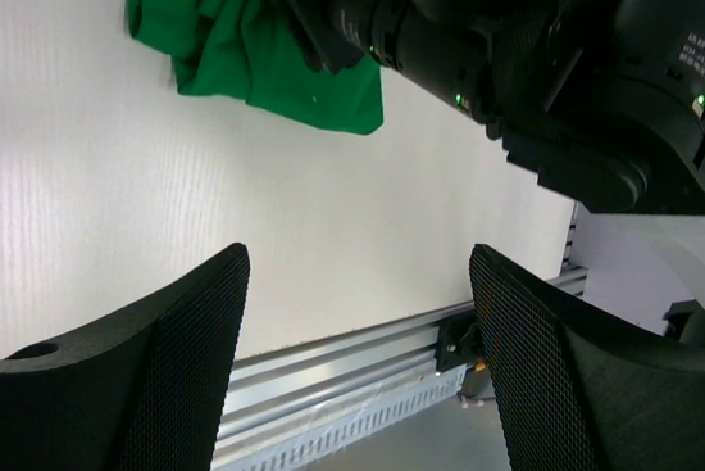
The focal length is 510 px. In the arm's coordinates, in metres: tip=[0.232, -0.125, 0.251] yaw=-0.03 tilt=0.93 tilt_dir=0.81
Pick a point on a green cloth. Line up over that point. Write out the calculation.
Green cloth: at (201, 10)
Where the gripper would land: (110, 156)
Gap right in the picture: about 0.058 m
Gap up in the picture: about 0.091 m
Picture right, in the arm's axes = (cos(yaw), sin(yaw)) = (cos(-0.03), sin(-0.03)) = (1.000, -0.030)
Picture up, in the arm's axes = (-sin(yaw), cos(yaw)) = (0.030, 1.000)
Move = gap right * picture right + gap up * picture up = 0.058 * (1.000, -0.030) + 0.091 * (0.030, 1.000) = (0.061, 0.089) m
New position = tip + move = (0.232, -0.125) + (0.061, 0.089) = (0.293, -0.036) m
Length of the move = sqrt(0.061^2 + 0.089^2) = 0.108 m
Lined up already (within 0.02 m)? 0.108 >= 0.02, so no
